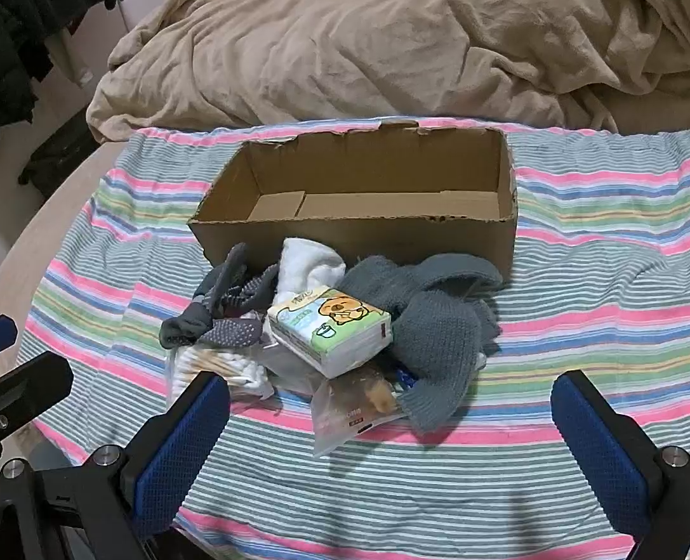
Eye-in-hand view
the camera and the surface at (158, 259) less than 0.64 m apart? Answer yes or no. yes
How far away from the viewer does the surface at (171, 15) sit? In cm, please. 64.4 cm
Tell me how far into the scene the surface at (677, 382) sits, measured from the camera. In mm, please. 202 mm
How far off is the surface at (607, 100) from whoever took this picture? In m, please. 0.358 m
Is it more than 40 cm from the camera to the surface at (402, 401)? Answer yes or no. no
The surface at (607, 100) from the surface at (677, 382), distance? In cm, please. 34.5 cm
